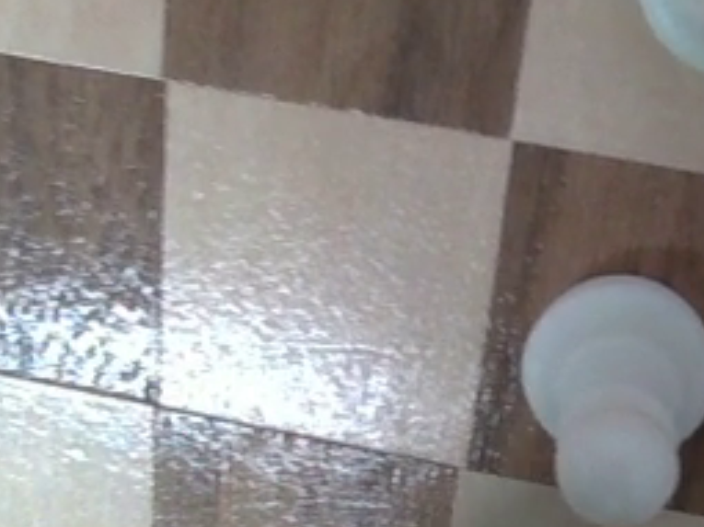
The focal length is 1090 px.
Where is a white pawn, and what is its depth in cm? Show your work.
Pixel: (617, 357)
Edge pixels: (522, 357), (692, 432)
Size in the image = sqrt((692 - 522)**2 + (432 - 357)**2) = 186 px
Physical size ~ 1.5 cm
Distance = focal length * physical size / size in the image = 1090 * 1.5 / 186 = 8.8 cm
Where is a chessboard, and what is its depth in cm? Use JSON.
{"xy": [144, 78], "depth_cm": 9.1}
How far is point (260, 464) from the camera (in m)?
0.103
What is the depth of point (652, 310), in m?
0.087
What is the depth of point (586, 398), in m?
0.080
